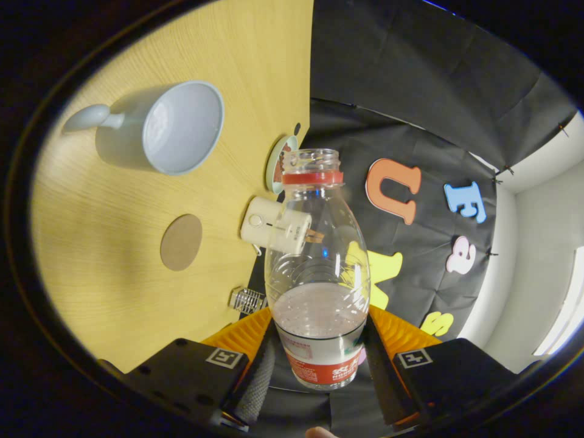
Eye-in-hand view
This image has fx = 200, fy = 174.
Q1. Which of the spot at pixel 456,212 and the spot at pixel 242,340 is at the front, depth-wise?
A. the spot at pixel 456,212
B. the spot at pixel 242,340
A1. B. the spot at pixel 242,340

Q2. Is it more than 0.04 m from the camera to the uncapped bottle at 318,267?
A. No
B. Yes
A2. B. Yes

Q3. Give me the range from the camera to the spot at pixel 193,291.
A. 0.35 m
B. 0.20 m
A3. A. 0.35 m

